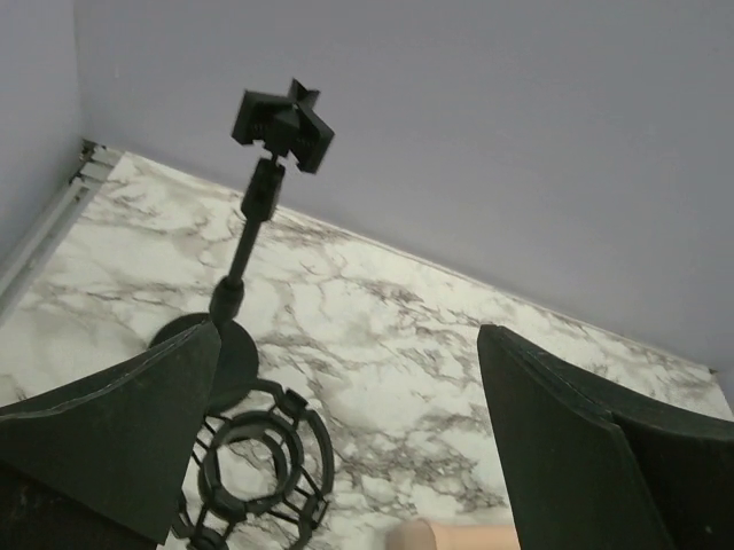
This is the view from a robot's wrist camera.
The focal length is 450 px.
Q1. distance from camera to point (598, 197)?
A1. 23.4 in

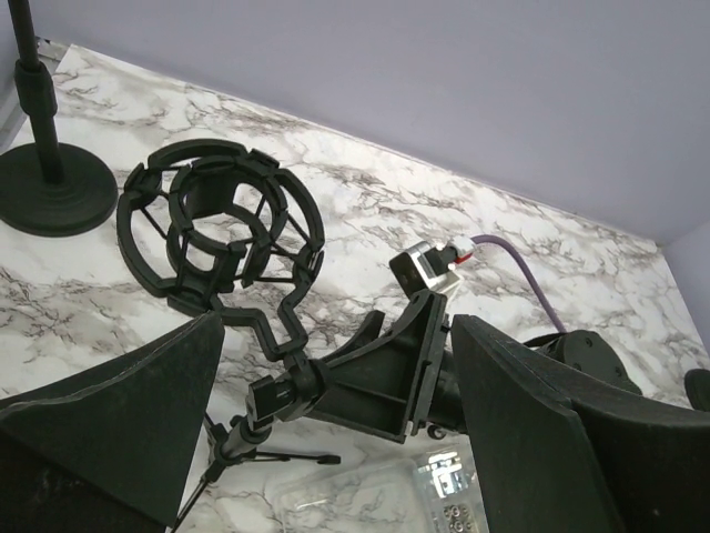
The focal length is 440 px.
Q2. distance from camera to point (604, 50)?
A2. 22.2 in

